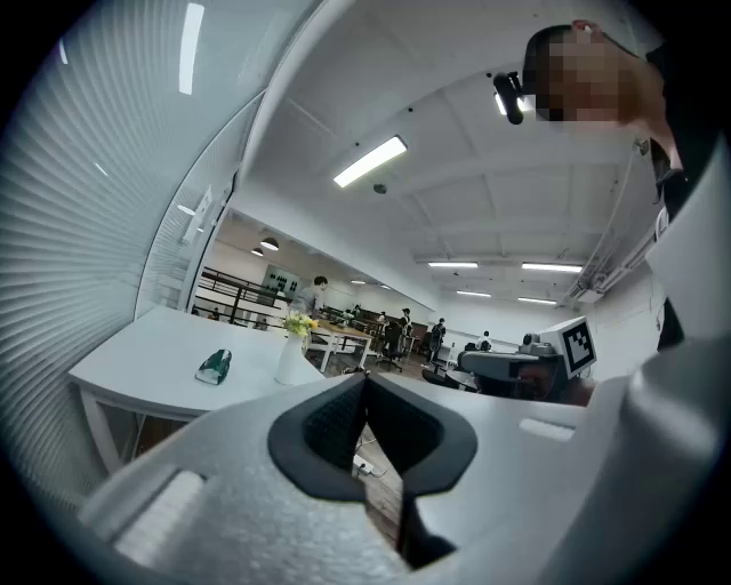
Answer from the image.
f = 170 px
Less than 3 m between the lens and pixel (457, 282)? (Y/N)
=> N
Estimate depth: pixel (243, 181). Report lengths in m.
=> 2.22 m
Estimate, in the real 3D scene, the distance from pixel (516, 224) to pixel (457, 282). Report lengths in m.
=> 3.32 m
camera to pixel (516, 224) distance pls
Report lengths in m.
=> 2.70 m
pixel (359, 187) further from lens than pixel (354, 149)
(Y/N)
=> Y
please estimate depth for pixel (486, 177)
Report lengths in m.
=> 2.23 m
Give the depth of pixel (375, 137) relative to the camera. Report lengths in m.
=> 2.14 m
